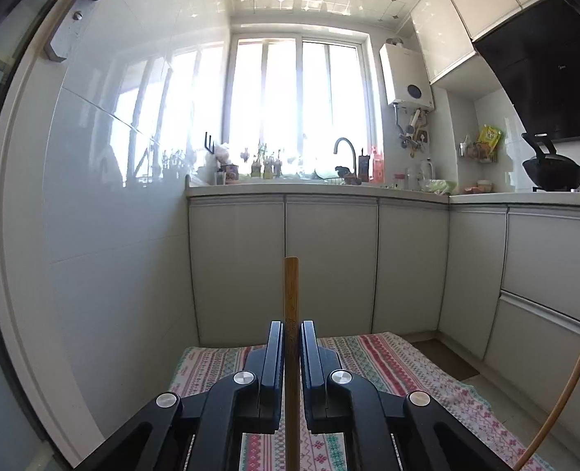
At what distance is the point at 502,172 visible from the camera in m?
1.130

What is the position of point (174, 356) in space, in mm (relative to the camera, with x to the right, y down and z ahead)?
(-402, 404, 730)

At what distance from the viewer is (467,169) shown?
1.292 meters

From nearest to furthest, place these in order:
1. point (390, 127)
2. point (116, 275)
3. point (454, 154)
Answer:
point (116, 275)
point (454, 154)
point (390, 127)

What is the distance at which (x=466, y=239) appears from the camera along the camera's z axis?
37.15 inches

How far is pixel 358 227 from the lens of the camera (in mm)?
1044

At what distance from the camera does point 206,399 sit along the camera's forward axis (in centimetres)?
6.4

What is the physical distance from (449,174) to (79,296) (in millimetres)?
1826

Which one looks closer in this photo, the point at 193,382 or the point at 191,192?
the point at 193,382

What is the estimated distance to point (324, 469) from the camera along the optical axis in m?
0.229

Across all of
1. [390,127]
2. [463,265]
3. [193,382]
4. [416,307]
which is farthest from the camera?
[390,127]

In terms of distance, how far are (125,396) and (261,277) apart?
0.709 m

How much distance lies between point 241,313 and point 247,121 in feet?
4.267

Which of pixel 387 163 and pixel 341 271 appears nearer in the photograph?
pixel 341 271

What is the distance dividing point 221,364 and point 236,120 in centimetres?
160.8

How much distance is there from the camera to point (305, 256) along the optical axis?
1.035 metres

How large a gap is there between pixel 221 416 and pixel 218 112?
5.695ft

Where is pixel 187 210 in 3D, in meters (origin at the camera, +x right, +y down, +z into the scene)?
(-0.426, -0.110, 0.991)

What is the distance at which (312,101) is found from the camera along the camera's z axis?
1.667 m

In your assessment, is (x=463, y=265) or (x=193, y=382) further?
(x=463, y=265)

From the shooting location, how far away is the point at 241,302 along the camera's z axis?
40.64 inches

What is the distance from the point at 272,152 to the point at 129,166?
46.71 inches

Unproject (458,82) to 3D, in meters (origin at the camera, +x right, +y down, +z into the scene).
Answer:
(1.046, -1.013, 1.121)
